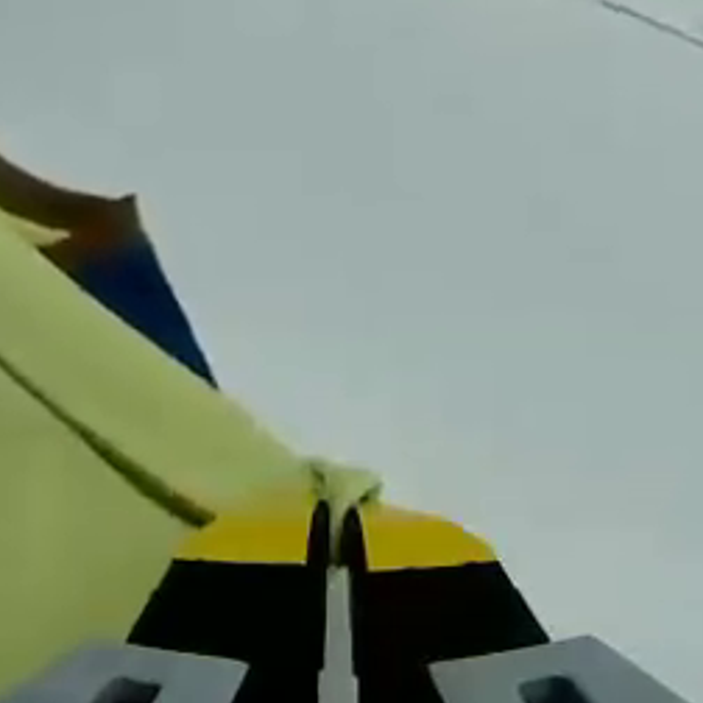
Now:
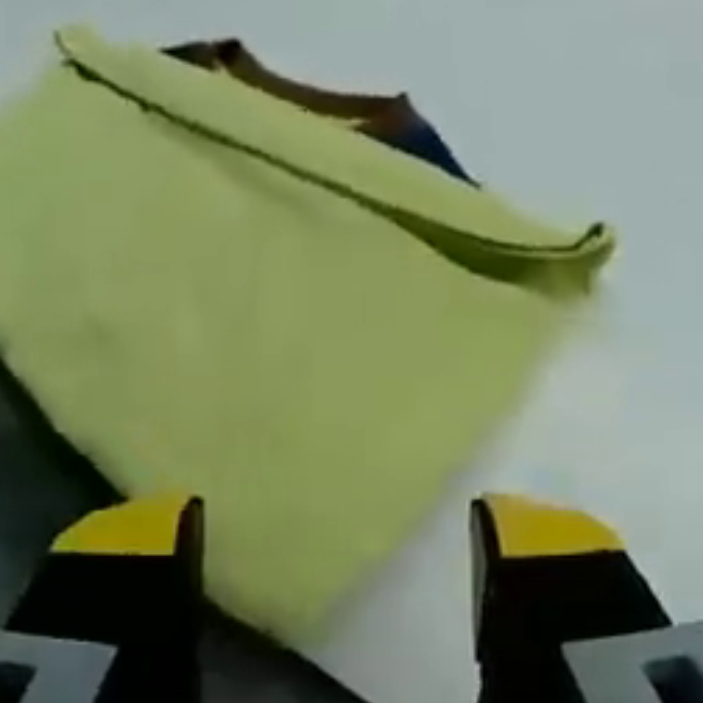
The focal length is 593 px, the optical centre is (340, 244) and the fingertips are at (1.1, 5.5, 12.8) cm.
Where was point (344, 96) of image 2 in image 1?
[64, 193]
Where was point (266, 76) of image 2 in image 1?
out of view
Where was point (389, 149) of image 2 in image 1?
[68, 282]
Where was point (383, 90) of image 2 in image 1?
[113, 189]
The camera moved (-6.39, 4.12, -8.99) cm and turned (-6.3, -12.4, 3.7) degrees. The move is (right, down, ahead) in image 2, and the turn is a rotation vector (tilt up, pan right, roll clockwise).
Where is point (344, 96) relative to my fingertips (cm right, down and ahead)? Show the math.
Match in image 1: (64, 193)
Lens distortion: too large to triangulate
Estimated depth ≈ 30.3 cm
Right of the camera = (x - centre x) · depth / focal length = (344 - 340) · 30.3 / 593 = 0.2 cm
Down from the camera = (y - centre y) · depth / focal length = (96 - 244) · 30.3 / 593 = -7.6 cm
From the fingertips = (right, down, depth) - fingertips = (0.2, -7.6, 30.3) - (1.1, 5.5, 12.8) = (-0.9, -13.1, 17.5) cm
Would closing now pinch that exact spot? no
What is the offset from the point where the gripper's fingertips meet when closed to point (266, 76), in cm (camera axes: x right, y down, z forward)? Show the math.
Match in image 1: out of view, so can't triangulate
Estimated depth ≈ 32.4 cm
Right of the camera ≈ -4.2 cm
Down from the camera ≈ -9.5 cm
From the fingertips = (right, down, depth) - fingertips = (-4.2, -9.5, 32.4) - (1.1, 5.5, 12.8) = (-5.3, -15.0, 19.6) cm
Would closing now pinch that exact spot? no
